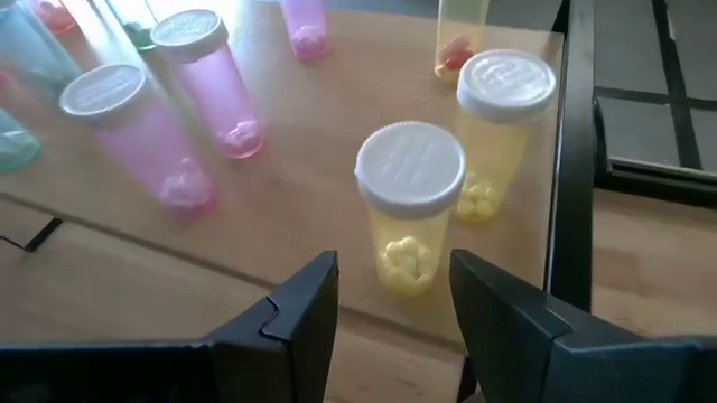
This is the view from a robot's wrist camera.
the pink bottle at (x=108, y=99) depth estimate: 11 centimeters
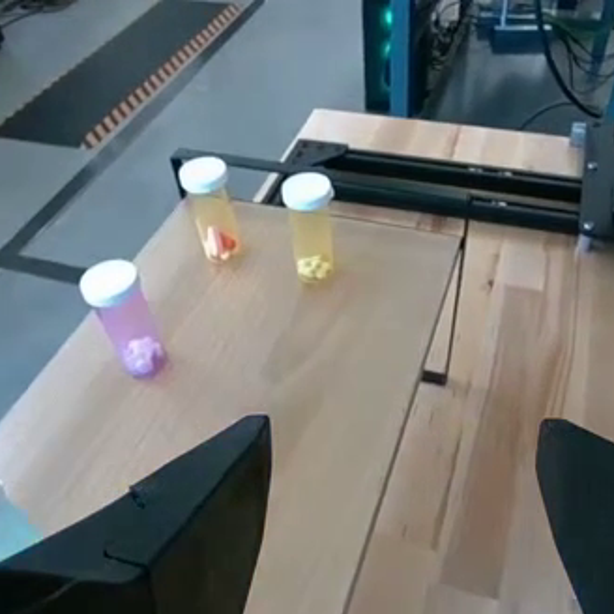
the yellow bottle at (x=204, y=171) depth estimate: 34 centimeters
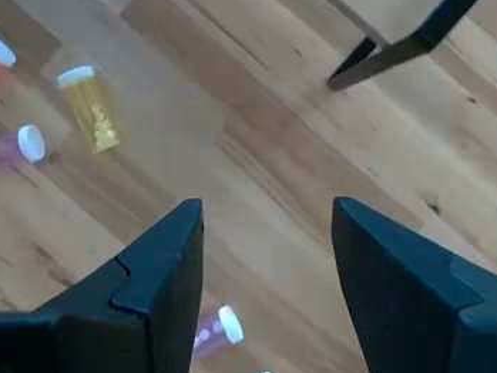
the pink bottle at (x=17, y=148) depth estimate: 36 centimeters
